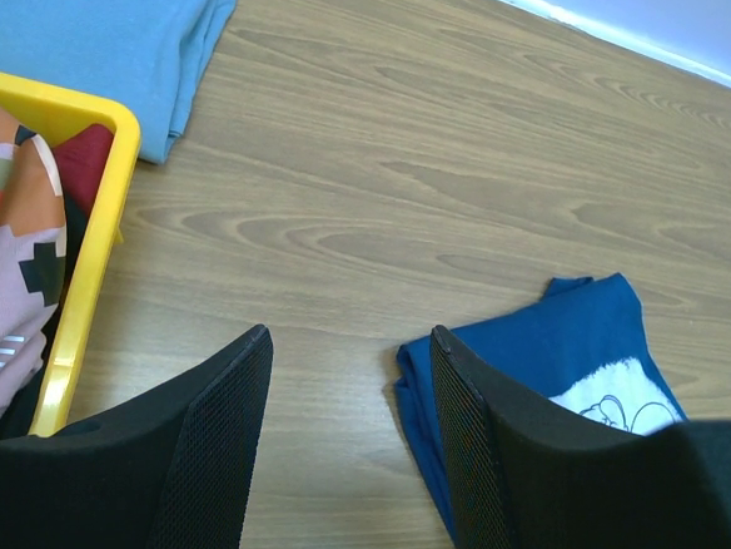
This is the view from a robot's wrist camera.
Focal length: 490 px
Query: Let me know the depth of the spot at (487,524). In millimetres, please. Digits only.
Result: 76
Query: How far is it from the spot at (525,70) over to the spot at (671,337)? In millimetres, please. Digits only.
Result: 292
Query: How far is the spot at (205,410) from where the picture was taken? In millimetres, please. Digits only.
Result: 89
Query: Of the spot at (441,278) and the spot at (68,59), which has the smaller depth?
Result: spot at (68,59)
